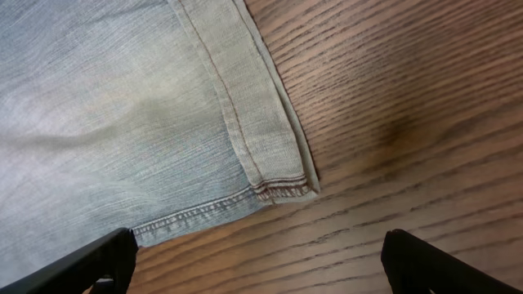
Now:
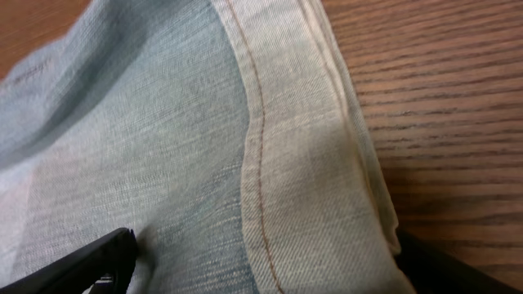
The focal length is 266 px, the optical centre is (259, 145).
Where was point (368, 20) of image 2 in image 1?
out of view
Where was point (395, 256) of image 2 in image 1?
on the gripper
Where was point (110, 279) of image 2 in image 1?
on the gripper
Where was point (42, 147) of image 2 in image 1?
out of view
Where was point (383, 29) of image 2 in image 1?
out of view
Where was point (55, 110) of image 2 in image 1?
out of view
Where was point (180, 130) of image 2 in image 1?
out of view
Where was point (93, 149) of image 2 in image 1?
out of view
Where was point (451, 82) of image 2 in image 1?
out of view
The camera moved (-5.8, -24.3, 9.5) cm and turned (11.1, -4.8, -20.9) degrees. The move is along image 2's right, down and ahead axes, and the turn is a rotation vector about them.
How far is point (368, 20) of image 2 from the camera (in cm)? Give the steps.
Same point in image 1: out of view, so can't triangulate
Depth ≈ 11.0 cm
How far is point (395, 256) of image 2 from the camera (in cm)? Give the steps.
Same point in image 1: it moves with the camera, so can't triangulate
Depth ≈ 8.4 cm
